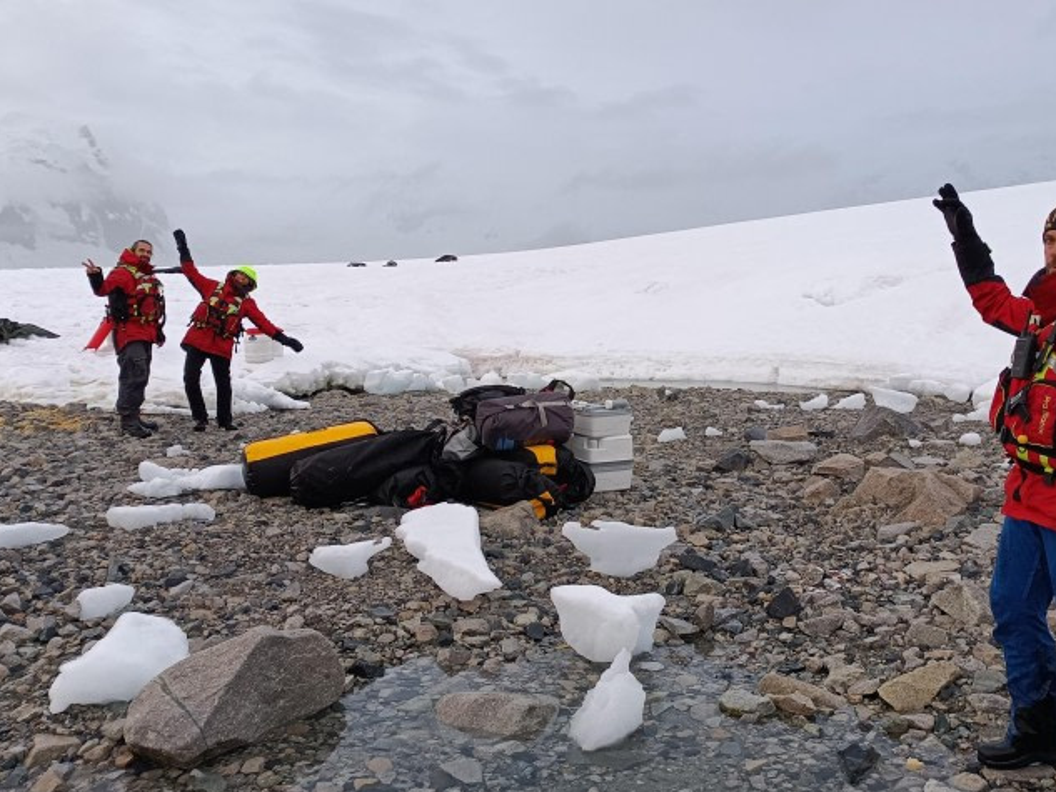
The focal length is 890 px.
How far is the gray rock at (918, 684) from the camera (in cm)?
381.1
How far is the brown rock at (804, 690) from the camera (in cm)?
387.1
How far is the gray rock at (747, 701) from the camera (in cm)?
377.1
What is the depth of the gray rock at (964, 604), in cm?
454.3
